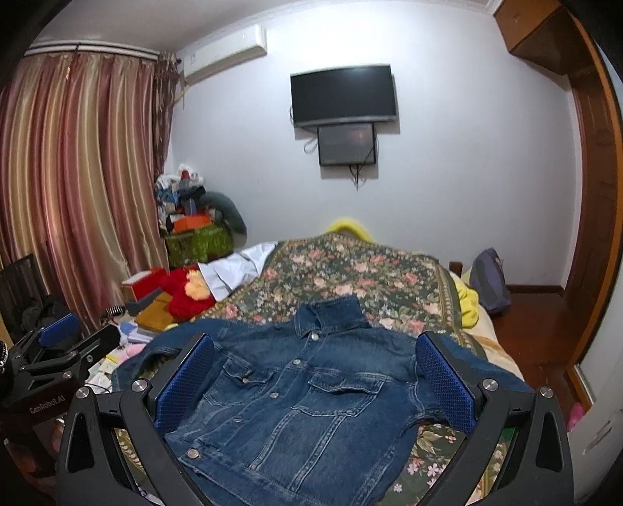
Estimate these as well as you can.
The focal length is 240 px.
Roughly how far is point (417, 149) from point (243, 393) in the actual scene? Use a full sentence.
=> The distance of point (417, 149) from point (243, 393) is about 1.68 m.
At what distance from the camera does point (512, 238) appear? Use a full sentence.
=> The camera is separated from point (512, 238) by 1.38 m.
how far point (265, 182) from point (353, 388)
Use a full sentence.
=> Measured point to point, point (265, 182) and point (353, 388) are 1.74 m apart.
Say whether point (183, 121) is located less than 4.4 m from the camera that shot this.
=> Yes
So is point (417, 149) further from the camera than 3 m, would you say?
=> No
